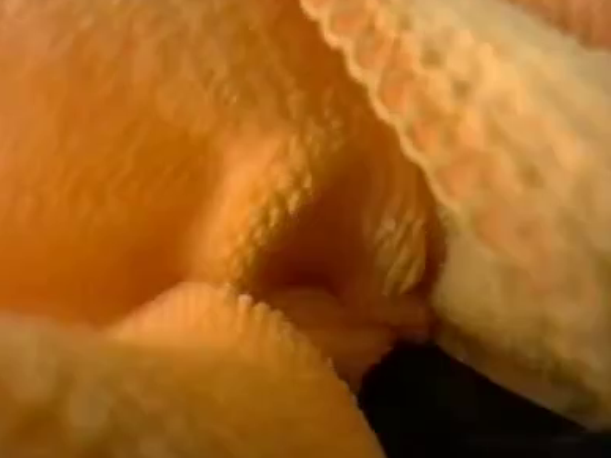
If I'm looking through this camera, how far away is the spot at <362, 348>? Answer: 9.0 cm
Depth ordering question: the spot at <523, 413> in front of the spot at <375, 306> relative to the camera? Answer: yes
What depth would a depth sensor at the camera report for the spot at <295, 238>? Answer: 8.9 cm
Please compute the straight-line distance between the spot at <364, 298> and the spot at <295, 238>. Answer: 1.7 cm
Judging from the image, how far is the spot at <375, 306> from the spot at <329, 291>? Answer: 0.8 cm
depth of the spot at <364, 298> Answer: 9.3 cm
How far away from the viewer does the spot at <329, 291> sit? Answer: 9.3 cm
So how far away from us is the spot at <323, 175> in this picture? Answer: 8.9 cm
